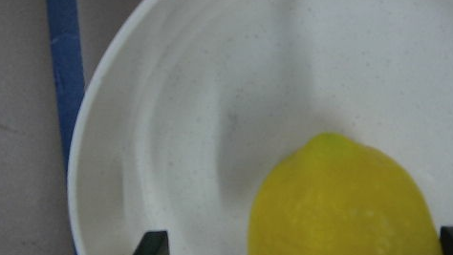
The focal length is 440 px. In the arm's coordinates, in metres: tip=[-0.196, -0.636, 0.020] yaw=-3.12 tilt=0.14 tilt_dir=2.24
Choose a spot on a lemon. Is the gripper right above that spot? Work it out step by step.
Lemon: at (343, 231)
Where the gripper would land: (295, 216)
Offset right in the picture ≈ 0.007 m
Offset up in the picture ≈ 0.022 m (as if seen from straight overhead; perspective puts the point's pixel below the landing spot)
Picture right, in the arm's axes = (cos(yaw), sin(yaw)) = (cos(-3.12), sin(-3.12)) = (-1.000, -0.022)
Picture up, in the arm's axes = (-sin(yaw), cos(yaw)) = (0.022, -1.000)
Move = offset right × picture right + offset up × picture up = 0.007 × (-1.000, -0.022) + 0.022 × (0.022, -1.000) = (-0.007, -0.022) m
Target = tip + move = (-0.196, -0.636) + (-0.007, -0.022) = (-0.203, -0.658) m
Length of the move = √((-0.007)² + (-0.022)²) = 0.023 m
Lined up (within 0.02 m)? 0.023 ≥ 0.02, so no
